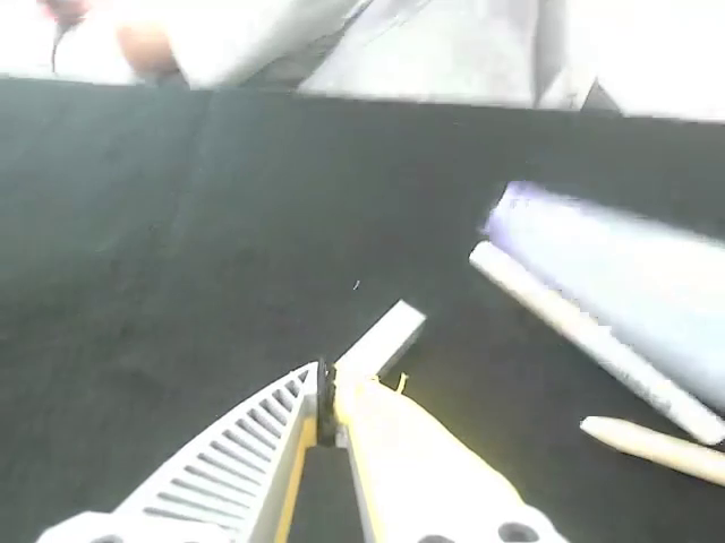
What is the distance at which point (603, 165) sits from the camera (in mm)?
393

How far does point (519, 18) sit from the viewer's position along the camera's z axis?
0.524m

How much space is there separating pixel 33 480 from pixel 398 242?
21.2cm

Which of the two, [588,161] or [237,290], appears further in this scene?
[588,161]

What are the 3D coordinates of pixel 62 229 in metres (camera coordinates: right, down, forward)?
(-0.164, -0.023, 0.294)

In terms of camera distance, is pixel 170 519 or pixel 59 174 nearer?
pixel 170 519

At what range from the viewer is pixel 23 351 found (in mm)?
237

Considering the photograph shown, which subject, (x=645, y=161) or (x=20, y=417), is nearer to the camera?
(x=20, y=417)

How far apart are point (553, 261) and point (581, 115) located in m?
0.235

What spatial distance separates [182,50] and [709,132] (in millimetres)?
489

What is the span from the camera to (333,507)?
200 mm

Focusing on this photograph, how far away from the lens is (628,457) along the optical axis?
22.7 cm

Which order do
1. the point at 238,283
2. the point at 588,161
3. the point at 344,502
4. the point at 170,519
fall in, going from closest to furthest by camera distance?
the point at 170,519, the point at 344,502, the point at 238,283, the point at 588,161

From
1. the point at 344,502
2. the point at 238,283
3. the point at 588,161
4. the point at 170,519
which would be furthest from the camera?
the point at 588,161

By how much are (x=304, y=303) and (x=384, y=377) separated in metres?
0.059

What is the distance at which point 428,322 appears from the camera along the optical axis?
269 mm

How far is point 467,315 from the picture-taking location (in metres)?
0.276

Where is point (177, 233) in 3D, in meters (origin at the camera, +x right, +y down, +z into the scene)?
(-0.101, -0.020, 0.300)

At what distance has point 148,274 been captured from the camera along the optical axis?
0.904 ft

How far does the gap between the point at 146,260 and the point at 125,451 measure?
11.0 cm

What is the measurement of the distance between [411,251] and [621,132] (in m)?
0.249

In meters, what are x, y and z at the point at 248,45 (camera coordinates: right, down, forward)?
(-0.097, -0.210, 0.487)

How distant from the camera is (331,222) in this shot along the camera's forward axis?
0.318 meters
